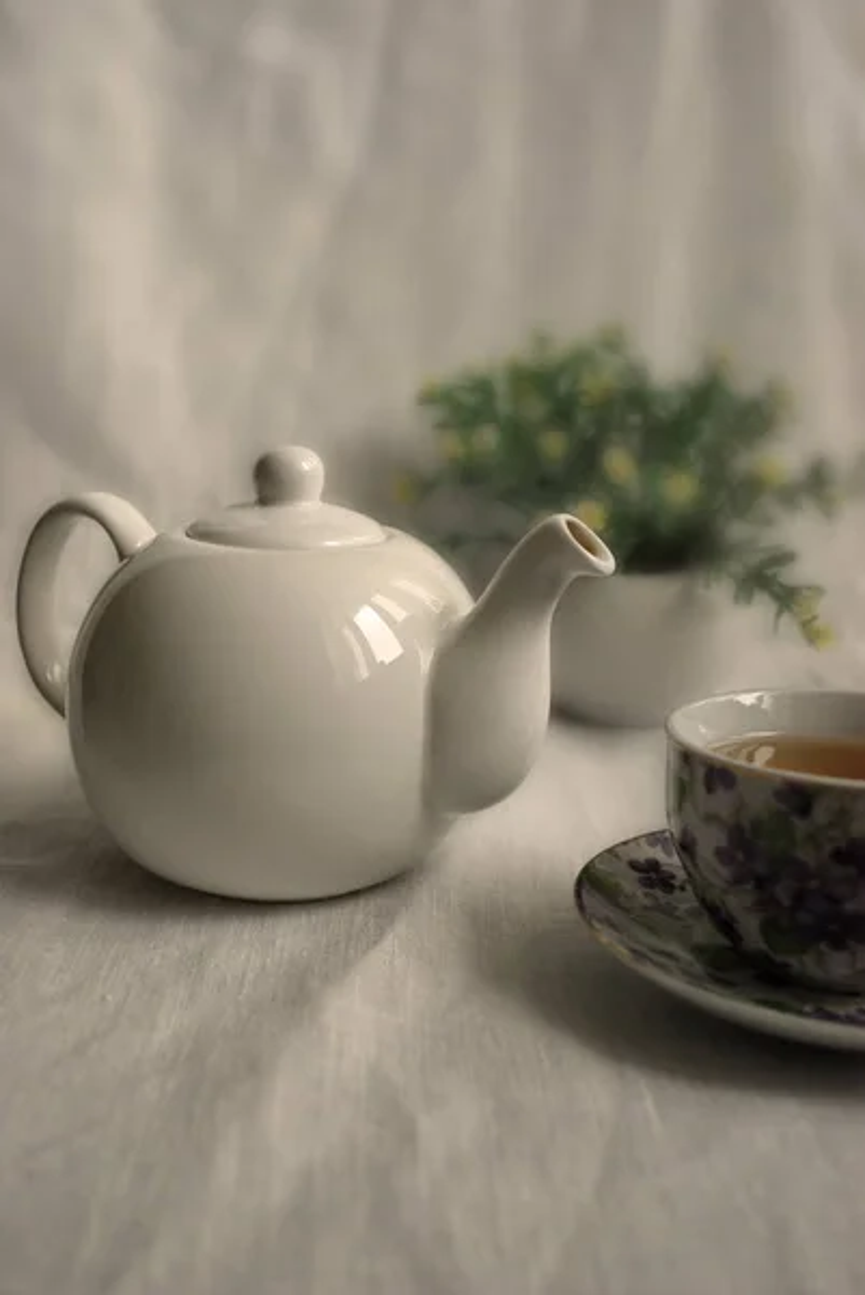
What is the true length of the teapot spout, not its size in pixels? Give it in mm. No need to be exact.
107 mm
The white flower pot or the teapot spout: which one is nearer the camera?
The teapot spout
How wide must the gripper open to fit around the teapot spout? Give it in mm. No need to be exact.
39 mm
